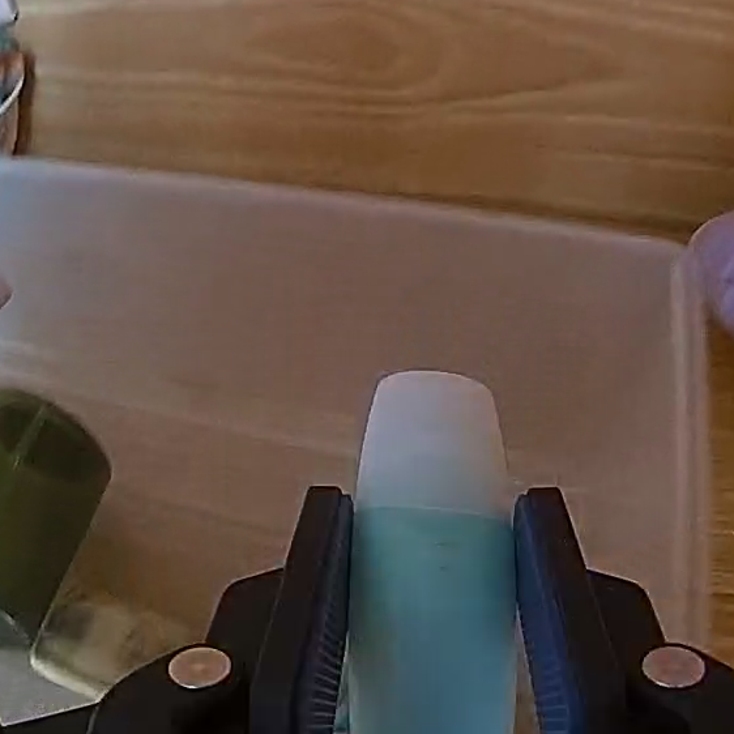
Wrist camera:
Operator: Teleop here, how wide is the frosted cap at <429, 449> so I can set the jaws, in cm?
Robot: ~2.3 centimeters
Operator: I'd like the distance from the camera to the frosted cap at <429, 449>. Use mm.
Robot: ~124 millimeters
